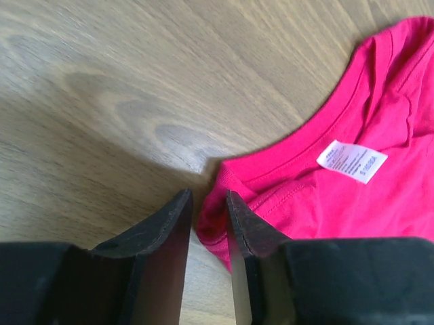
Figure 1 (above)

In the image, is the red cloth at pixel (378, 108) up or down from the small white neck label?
Up
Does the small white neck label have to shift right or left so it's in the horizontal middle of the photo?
Left
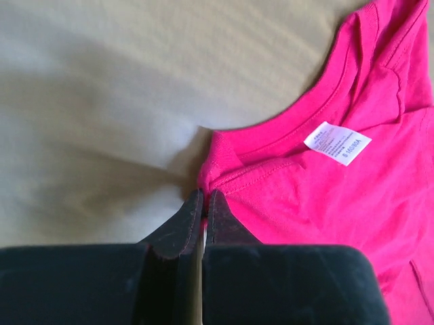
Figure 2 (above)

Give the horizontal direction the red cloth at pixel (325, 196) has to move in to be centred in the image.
Left
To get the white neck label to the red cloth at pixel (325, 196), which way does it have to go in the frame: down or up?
Down
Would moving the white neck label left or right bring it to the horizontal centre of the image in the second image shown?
Left
